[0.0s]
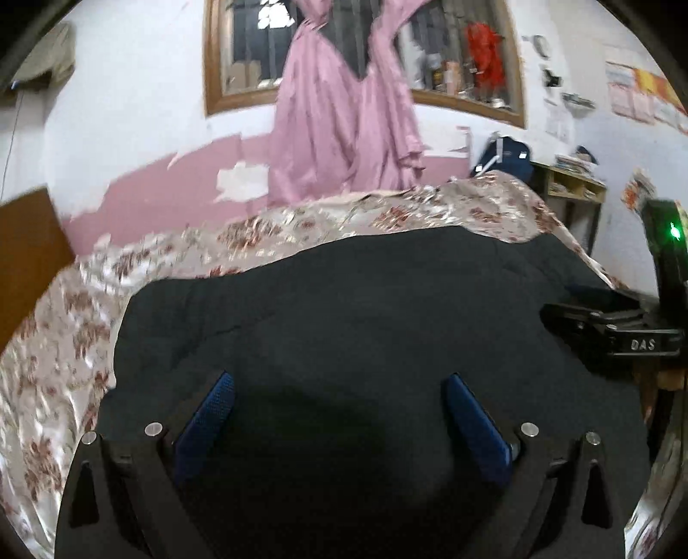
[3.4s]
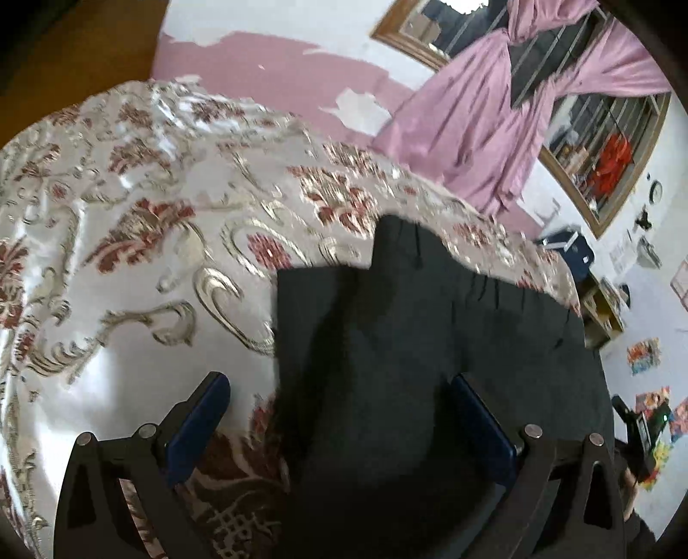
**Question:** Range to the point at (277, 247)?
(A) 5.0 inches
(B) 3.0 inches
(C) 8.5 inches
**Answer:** C

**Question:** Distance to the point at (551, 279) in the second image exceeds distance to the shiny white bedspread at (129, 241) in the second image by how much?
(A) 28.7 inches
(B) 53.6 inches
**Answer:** A

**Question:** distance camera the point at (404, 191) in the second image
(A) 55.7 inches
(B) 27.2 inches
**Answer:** B

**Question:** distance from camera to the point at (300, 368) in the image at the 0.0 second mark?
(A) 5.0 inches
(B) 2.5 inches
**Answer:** A

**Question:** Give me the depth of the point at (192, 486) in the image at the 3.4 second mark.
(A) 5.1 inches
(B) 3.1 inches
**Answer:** B

